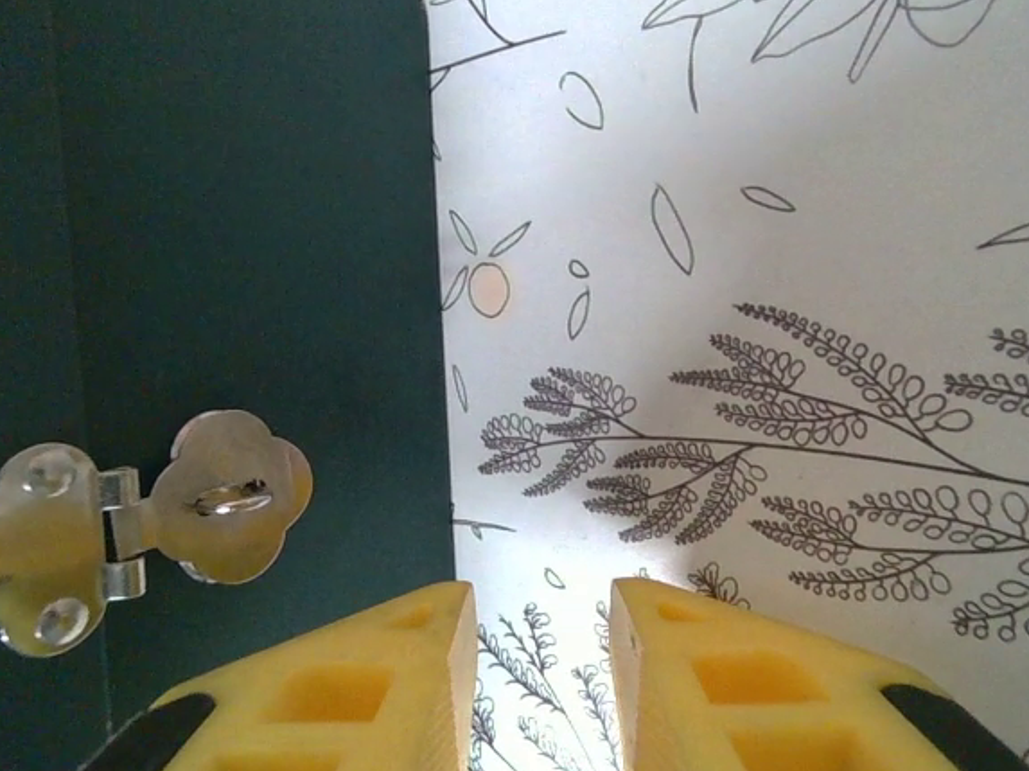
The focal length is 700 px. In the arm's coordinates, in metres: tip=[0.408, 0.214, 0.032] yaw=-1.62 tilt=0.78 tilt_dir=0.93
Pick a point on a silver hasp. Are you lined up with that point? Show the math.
Silver hasp: pixel (135, 534)
Going straight down, the gripper lands at: (616, 573)
Error right in the image ≈ -0.031 m
Error up in the image ≈ 0.015 m
Image right, in the arm's axes = (cos(yaw), sin(yaw)) = (cos(-1.62), sin(-1.62)) = (-0.049, -0.999)
Image up, in the arm's axes = (-sin(yaw), cos(yaw)) = (0.999, -0.049)
Move = error right × image right + error up × image up = -0.031 × (-0.049, -0.999) + 0.015 × (0.999, -0.049) = (0.017, 0.030) m
Target = tip + move = (0.408, 0.214) + (0.017, 0.030) = (0.425, 0.244) m
Length of the move = √(0.017² + 0.030²) = 0.034 m
Lined up (within 0.02 m)? 0.034 ≥ 0.02, so no
